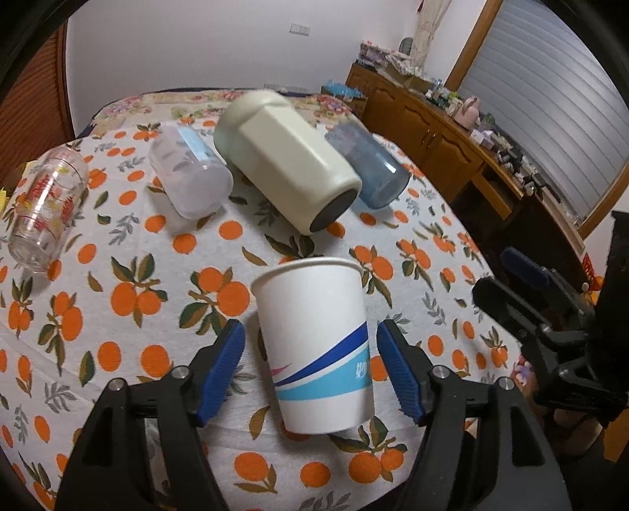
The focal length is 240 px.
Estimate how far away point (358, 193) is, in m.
0.205
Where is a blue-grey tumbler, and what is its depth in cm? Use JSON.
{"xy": [369, 165], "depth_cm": 24.1}
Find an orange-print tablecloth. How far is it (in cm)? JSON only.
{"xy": [130, 315], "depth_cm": 13.1}
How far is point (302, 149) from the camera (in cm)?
17.4
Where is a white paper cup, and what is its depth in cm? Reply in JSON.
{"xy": [318, 342], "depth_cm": 10.1}
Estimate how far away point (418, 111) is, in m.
1.277
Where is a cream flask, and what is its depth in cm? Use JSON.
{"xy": [291, 161], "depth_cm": 17.3}
